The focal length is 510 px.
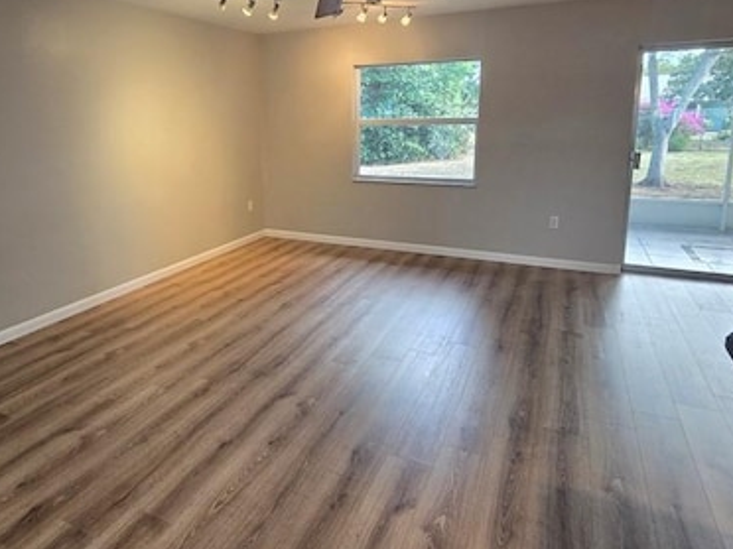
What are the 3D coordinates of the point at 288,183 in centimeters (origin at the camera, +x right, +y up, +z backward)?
(-98, 112, -607)

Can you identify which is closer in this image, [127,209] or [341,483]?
[341,483]

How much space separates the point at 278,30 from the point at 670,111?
3821 mm

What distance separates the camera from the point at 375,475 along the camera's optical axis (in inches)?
91.9

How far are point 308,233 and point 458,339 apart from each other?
9.83 ft

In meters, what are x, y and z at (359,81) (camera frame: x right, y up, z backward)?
(-0.11, 2.16, -5.55)

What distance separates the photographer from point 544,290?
470cm

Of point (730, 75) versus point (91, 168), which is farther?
point (730, 75)

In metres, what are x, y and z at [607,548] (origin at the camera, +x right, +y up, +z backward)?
(0.79, -0.91, -2.10)

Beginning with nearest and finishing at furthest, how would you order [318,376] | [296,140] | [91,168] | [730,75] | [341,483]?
[341,483], [318,376], [91,168], [730,75], [296,140]

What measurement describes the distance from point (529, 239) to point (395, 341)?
2409 millimetres

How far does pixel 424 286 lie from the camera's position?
15.4 ft

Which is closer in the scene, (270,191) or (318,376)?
(318,376)

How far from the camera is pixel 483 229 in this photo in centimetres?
549

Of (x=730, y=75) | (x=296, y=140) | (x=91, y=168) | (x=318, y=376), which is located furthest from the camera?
(x=296, y=140)

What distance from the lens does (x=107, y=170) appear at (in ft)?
12.4

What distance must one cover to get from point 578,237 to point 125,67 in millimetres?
4345

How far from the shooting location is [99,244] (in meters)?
3.85

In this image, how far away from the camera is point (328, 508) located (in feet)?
6.98

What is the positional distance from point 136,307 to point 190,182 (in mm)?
1487

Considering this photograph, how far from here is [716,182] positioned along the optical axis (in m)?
5.14

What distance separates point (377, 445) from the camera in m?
2.52

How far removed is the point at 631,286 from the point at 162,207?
415cm
